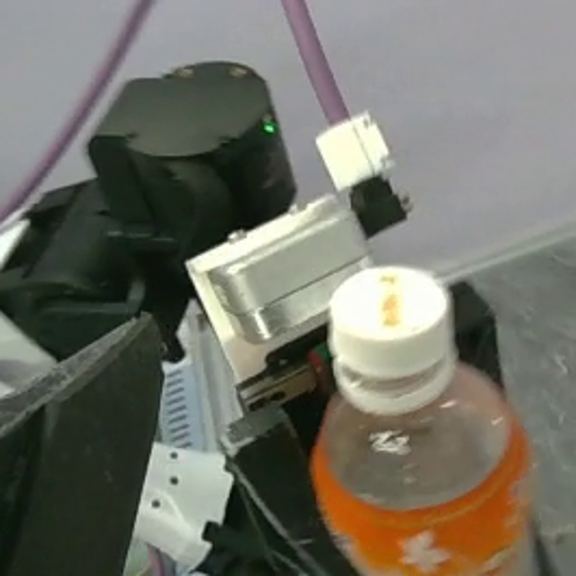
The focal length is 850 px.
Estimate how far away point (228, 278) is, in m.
0.228
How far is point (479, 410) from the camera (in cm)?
22.8
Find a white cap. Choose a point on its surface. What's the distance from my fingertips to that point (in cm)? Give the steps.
Where the fingertips would meet: pixel (388, 341), depth ~ 14.9 cm
White cap: pixel (390, 312), depth ~ 20.6 cm
Forward = object depth - fingertip depth = 20.6 - 14.9 = 5.7 cm
Right of the fingertips ~ 0.0 cm
Down from the fingertips ~ 0.1 cm
Straight-line distance = sqrt(forward**2 + right**2 + down**2) = sqrt(5.7**2 + 0.0**2 + 0.1**2) = 5.7 cm
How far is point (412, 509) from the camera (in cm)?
21.8
